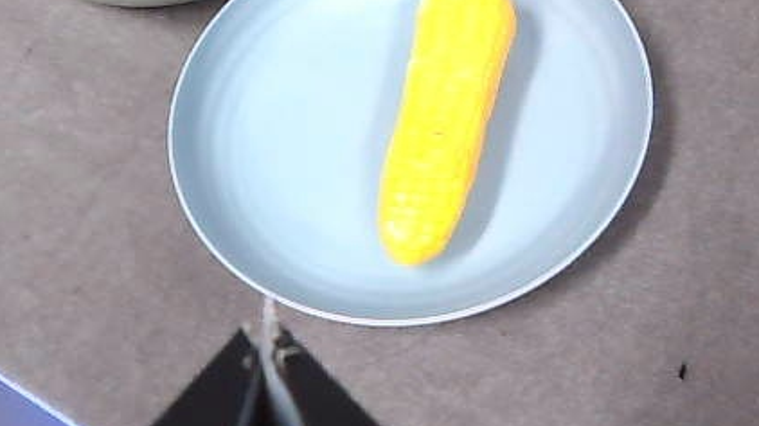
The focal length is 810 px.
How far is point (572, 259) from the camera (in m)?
0.29
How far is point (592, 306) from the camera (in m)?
0.31
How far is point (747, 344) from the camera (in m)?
0.29
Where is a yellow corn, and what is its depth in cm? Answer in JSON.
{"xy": [463, 35], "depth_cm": 32.9}
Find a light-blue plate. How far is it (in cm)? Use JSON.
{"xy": [288, 94], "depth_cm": 38.2}
